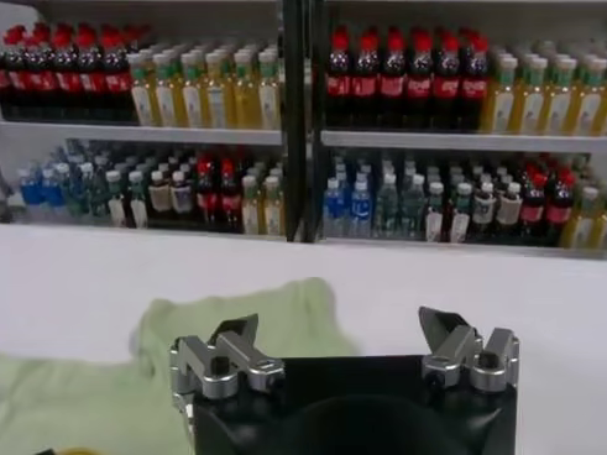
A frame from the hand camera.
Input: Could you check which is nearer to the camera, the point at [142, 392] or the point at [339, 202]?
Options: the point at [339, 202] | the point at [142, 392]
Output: the point at [142, 392]
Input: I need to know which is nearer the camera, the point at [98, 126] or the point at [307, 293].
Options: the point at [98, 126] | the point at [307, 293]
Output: the point at [307, 293]
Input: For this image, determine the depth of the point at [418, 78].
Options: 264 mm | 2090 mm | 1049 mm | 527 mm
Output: 1049 mm
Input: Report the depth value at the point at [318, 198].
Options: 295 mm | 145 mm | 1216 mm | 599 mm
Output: 1216 mm
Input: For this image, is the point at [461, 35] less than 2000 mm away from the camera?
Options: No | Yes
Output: Yes
